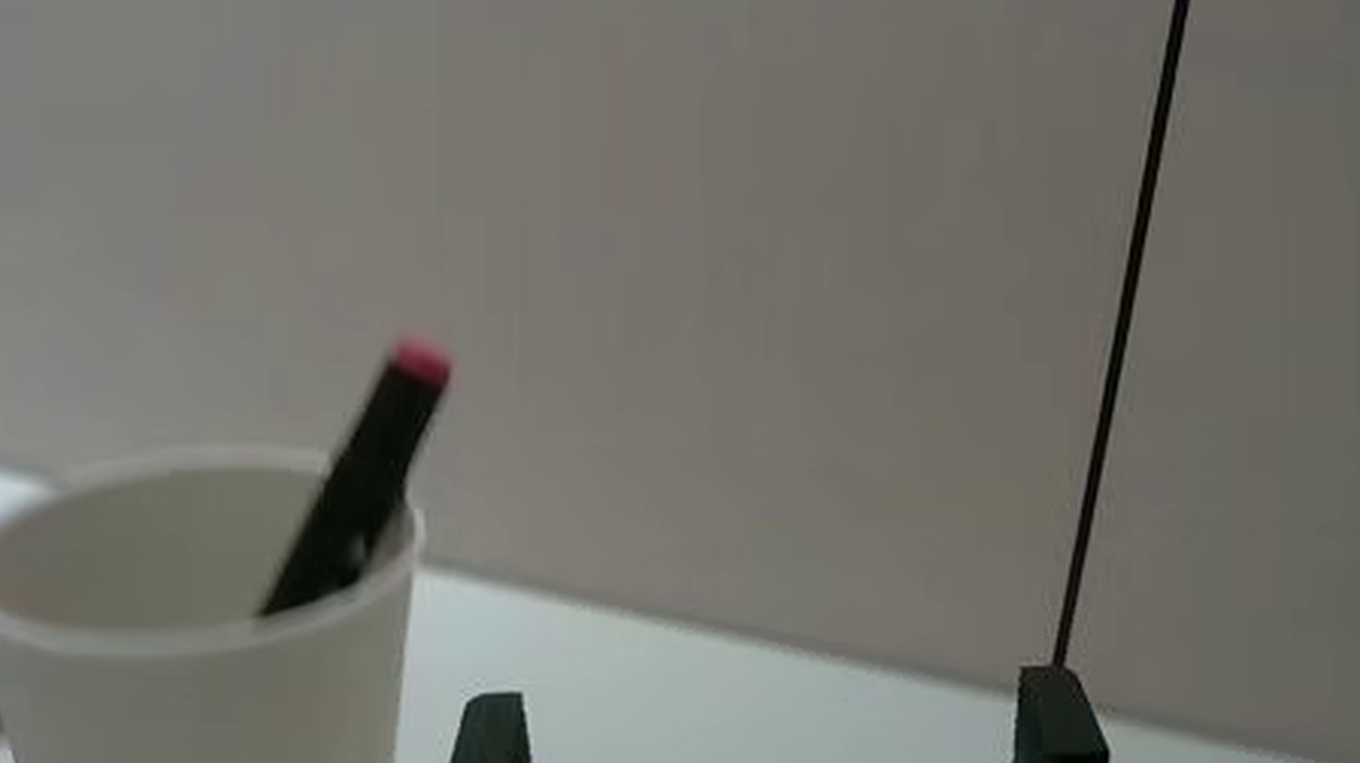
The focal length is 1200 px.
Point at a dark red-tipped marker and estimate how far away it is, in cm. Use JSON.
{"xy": [358, 501], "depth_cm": 26.7}
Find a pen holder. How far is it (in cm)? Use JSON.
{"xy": [189, 734], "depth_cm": 23.1}
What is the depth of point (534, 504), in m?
0.461
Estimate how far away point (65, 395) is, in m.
0.509
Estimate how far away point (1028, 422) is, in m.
0.399
